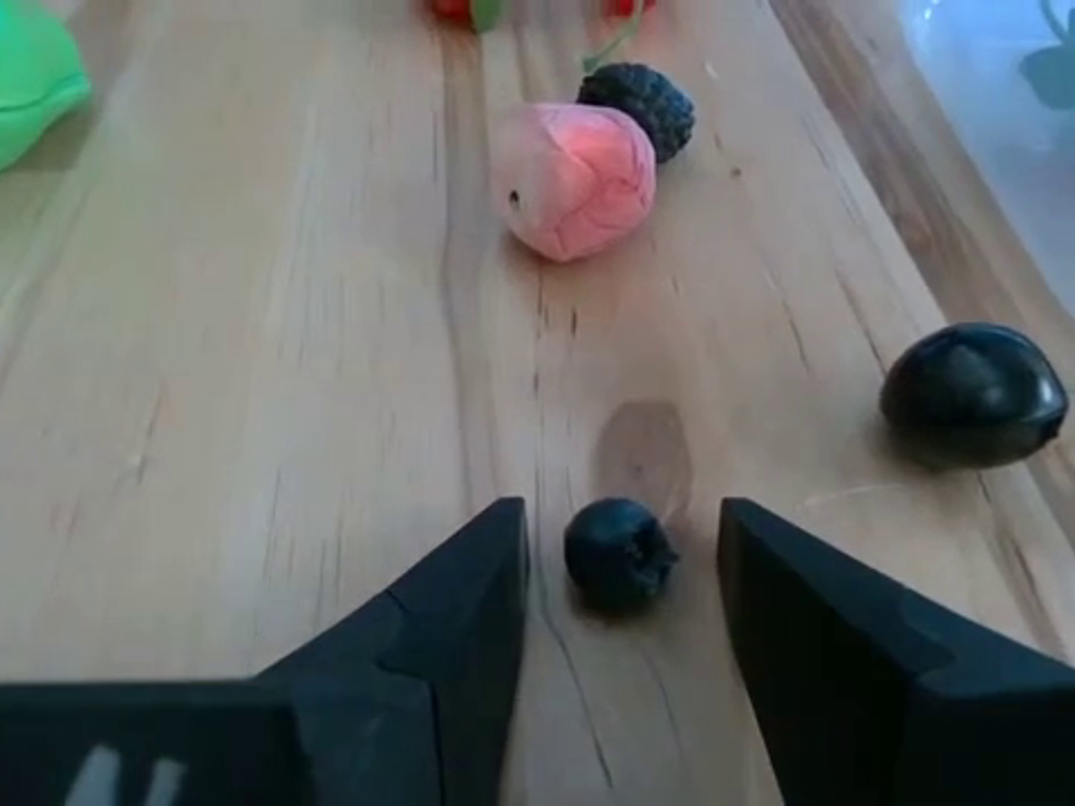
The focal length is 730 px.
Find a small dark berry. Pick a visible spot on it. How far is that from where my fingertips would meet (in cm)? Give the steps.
Where the fingertips would meet: at (634, 529), depth ≈ 10.9 cm
Small dark berry: at (619, 556), depth ≈ 10.2 cm
Ahead = object depth - fingertip depth = 10.2 - 10.9 = -0.7 cm
Right of the fingertips ≈ -0.3 cm
Down from the fingertips ≈ 0.2 cm
Distance = √(ahead² + right² + down²) = √((-0.7)² + (-0.3)² + 0.2²) = 0.8 cm
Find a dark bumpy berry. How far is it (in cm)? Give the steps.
Location: (637, 106)
Opposite edges: (599, 70), (689, 140)
Apparent size = √((689 - 599)² + (140 - 70)²) = 114 px
Real size ≈ 2.5 cm
Depth = focal length × real size / apparent size = 730 × 2.5 / 114 = 16.0 cm
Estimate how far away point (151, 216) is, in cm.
15.5
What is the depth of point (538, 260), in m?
0.15
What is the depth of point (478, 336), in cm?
13.6
